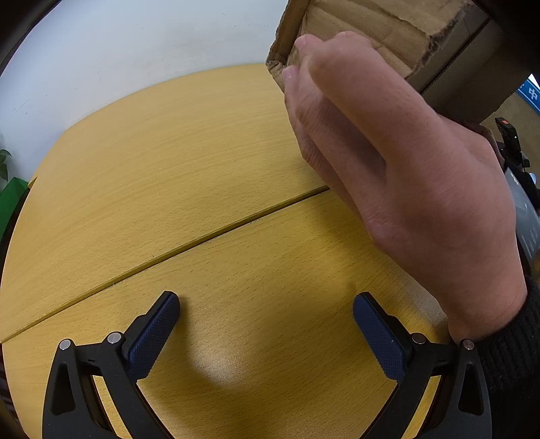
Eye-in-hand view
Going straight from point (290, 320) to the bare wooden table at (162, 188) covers 16 cm.
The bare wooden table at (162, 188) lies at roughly 18 cm from the camera.
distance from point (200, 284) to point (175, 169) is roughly 14 cm
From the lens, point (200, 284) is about 13 cm away.
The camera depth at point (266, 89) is 37 cm.
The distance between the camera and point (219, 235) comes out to 15 cm.
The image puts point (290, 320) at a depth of 12 cm.
